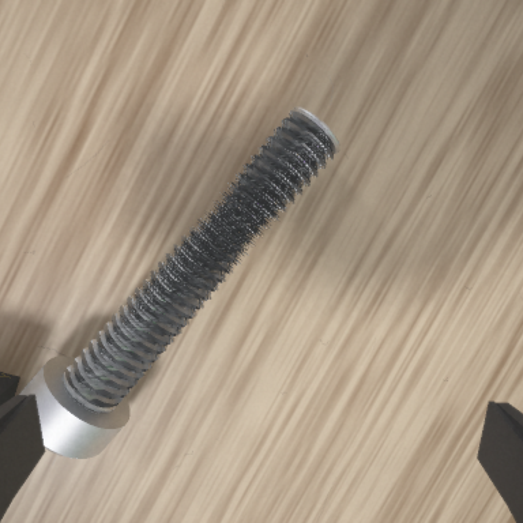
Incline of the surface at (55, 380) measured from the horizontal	89°
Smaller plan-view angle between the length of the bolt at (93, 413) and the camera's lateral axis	49°
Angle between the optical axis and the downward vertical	10°
